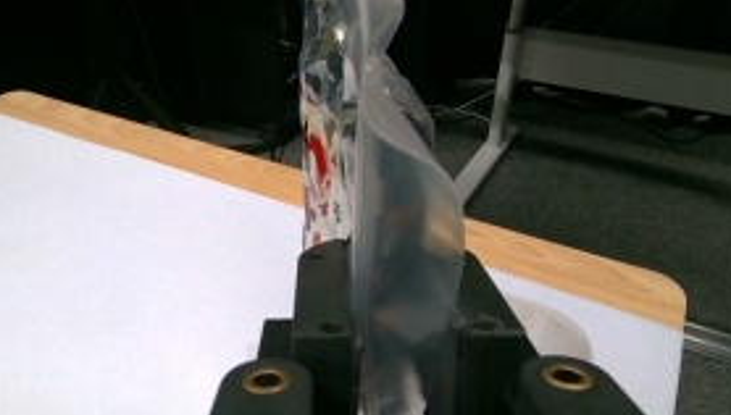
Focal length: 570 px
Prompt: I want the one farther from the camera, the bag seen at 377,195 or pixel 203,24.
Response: Pixel 203,24 sits farther back.

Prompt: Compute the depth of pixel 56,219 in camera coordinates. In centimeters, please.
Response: I'd say 48.1 cm.

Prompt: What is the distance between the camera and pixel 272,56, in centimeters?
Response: Close to 170.7 cm.

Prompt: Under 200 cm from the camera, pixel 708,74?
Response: Yes

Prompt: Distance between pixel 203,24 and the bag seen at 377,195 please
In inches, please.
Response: Estimated: 68.0 in.

